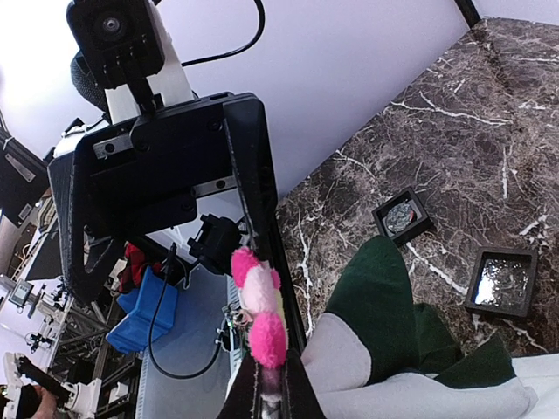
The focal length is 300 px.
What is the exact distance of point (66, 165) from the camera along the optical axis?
0.403ft

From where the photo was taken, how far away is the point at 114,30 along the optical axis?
0.104m

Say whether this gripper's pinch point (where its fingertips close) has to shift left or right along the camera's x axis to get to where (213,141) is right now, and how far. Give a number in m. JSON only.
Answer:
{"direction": "left", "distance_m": 0.032}

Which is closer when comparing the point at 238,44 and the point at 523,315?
the point at 523,315

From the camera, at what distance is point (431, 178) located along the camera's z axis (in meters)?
0.389

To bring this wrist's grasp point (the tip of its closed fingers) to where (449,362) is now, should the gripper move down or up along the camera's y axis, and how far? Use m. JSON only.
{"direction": "down", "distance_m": 0.094}

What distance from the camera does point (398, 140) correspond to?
0.490m

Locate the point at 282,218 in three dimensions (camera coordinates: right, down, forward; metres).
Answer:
(0.023, 0.018, 0.628)

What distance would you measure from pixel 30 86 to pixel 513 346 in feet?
3.025

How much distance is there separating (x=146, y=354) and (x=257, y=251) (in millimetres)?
786

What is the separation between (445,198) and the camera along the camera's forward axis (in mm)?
355

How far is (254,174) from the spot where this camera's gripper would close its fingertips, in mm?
72

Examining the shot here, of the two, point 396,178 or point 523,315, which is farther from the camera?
point 396,178

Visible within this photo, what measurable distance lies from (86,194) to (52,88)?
60.5 centimetres

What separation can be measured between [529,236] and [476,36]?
1.635ft

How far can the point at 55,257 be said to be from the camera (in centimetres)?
82.4

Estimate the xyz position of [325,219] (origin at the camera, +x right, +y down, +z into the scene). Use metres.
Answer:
(0.095, 0.017, 0.522)

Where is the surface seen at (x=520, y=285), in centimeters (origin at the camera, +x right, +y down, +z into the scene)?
(24.8, 7.5, 22.1)

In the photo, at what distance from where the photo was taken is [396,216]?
383 millimetres

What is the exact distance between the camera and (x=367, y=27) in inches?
20.22

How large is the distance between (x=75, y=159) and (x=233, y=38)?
491mm

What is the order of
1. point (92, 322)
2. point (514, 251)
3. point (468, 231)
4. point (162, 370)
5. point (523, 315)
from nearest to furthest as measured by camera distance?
point (523, 315), point (514, 251), point (468, 231), point (162, 370), point (92, 322)

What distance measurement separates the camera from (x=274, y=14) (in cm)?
49.2

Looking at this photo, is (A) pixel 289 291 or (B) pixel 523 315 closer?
(B) pixel 523 315

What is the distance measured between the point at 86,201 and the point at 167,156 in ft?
0.165

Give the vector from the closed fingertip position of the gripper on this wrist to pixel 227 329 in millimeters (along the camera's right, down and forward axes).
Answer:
(-83, 173, 436)

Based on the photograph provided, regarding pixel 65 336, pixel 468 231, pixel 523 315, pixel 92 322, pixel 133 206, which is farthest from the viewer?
pixel 92 322
